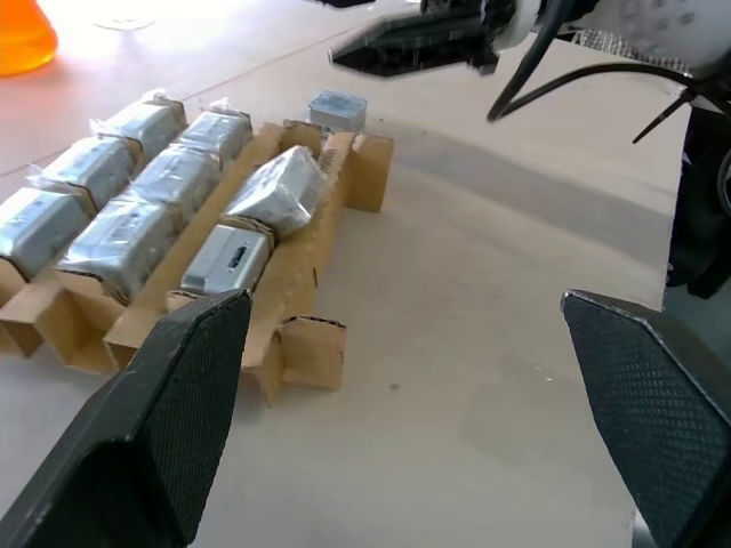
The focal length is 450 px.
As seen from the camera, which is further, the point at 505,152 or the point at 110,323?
the point at 505,152

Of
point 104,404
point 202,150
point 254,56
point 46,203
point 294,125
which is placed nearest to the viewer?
point 104,404

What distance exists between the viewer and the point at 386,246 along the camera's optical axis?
0.26 meters

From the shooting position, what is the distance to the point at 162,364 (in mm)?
66

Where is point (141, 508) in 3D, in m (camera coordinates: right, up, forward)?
(-0.031, -0.032, 0.061)

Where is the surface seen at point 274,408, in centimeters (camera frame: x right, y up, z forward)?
(-3.6, -5.4, 18.1)

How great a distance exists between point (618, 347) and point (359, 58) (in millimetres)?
209

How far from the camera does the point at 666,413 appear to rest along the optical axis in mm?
66

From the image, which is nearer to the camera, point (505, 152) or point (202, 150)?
point (202, 150)

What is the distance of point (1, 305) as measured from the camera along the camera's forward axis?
7.36 inches

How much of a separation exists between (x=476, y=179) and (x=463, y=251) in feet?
0.27

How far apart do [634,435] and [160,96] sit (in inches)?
11.69

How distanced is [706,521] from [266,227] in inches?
7.21

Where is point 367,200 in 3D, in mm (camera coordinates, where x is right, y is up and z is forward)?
(2, 47, 279)

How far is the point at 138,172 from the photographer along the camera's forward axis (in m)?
0.24

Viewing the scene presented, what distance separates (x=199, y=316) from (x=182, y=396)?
0.053ft

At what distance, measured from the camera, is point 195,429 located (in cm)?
7.1

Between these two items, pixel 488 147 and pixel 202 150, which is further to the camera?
pixel 488 147

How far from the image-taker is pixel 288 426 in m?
0.17

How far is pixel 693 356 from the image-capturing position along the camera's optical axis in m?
0.07

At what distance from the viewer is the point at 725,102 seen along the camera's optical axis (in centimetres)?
25.5

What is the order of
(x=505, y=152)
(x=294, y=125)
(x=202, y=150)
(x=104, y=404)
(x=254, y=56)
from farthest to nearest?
1. (x=254, y=56)
2. (x=505, y=152)
3. (x=294, y=125)
4. (x=202, y=150)
5. (x=104, y=404)

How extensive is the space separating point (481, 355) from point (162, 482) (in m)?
0.17
